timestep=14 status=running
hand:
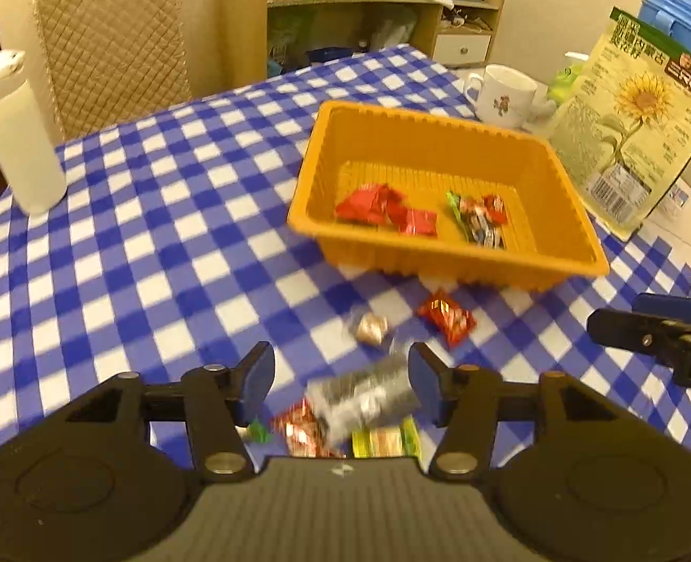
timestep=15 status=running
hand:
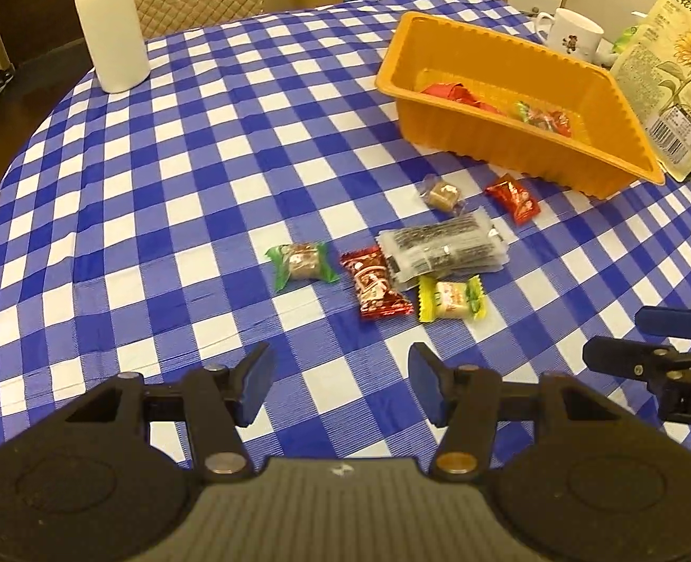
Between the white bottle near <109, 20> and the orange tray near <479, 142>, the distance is 409mm.
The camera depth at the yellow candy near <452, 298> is 250mm.
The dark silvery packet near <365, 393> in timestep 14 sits 255mm from the camera.
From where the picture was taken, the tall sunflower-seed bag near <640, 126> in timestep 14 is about 359mm away.
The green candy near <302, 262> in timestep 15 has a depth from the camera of 255mm.
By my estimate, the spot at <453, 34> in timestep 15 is 384mm from the camera.
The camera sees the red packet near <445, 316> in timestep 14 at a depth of 306mm.
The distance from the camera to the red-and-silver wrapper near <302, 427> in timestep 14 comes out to 244mm.
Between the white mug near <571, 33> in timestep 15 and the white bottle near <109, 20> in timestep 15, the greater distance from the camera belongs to the white mug.
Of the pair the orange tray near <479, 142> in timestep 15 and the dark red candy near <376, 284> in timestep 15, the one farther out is the orange tray.
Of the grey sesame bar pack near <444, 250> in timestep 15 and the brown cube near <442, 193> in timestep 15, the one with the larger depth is the brown cube.
